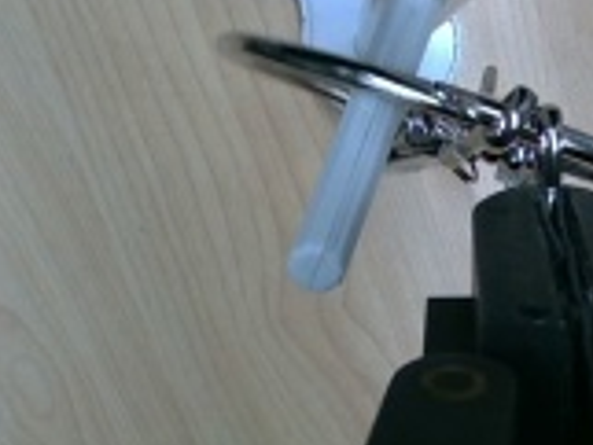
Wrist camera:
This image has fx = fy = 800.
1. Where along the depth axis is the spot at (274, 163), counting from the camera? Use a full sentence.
The depth of the spot at (274, 163) is 31.4 cm.
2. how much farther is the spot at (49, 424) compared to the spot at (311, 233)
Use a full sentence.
The depth of the spot at (49, 424) exceeds that of the spot at (311, 233) by 23.0 cm.
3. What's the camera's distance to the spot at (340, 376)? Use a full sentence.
The camera sees the spot at (340, 376) at a depth of 32.1 cm.
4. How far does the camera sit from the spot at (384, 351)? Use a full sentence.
Measured from the camera, the spot at (384, 351) is 31.9 cm away.
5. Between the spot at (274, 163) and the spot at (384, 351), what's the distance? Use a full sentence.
The direct distance between the spot at (274, 163) and the spot at (384, 351) works out to 8.5 cm.
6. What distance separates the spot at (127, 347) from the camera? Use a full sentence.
The range from the camera to the spot at (127, 347) is 32.4 cm.
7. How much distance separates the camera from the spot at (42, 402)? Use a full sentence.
The camera is separated from the spot at (42, 402) by 32.8 cm.
